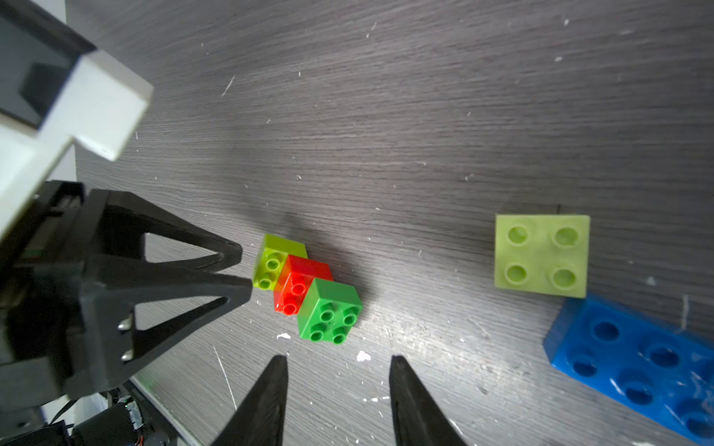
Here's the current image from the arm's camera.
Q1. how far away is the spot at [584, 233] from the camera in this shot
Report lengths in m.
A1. 0.099 m

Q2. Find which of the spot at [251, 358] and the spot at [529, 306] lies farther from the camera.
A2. the spot at [251, 358]

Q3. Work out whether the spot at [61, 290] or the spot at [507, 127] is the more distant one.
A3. the spot at [507, 127]

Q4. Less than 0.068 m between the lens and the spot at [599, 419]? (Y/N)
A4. N

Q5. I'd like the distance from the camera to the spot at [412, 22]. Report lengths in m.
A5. 0.145 m

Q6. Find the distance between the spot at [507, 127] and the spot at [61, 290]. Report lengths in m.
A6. 0.209 m

